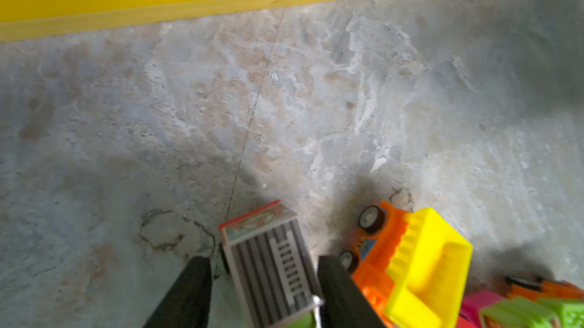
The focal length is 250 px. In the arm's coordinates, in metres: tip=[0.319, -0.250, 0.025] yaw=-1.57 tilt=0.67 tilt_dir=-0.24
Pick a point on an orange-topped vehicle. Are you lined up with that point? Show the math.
Orange-topped vehicle: at (407, 260)
Spot straight below the gripper: (263, 268)
Error right in the picture ≈ 0.052 m
Error up in the picture ≈ 0.003 m
Picture right, in the arm's axes = (cos(yaw), sin(yaw)) = (cos(-1.57), sin(-1.57)) = (0.001, -1.000)
Picture up, in the arm's axes = (-sin(yaw), cos(yaw)) = (1.000, 0.001)
Move = error right × picture right + error up × picture up = 0.052 × (0.001, -1.000) + 0.003 × (1.000, 0.001) = (0.003, -0.052) m
Goal = tip + move = (0.319, -0.250) + (0.003, -0.052) = (0.322, -0.302) m
Distance to move = √(0.003² + (-0.052)²) = 0.052 m
Lined up (within 0.02 m)? 0.052 ≥ 0.02, so no
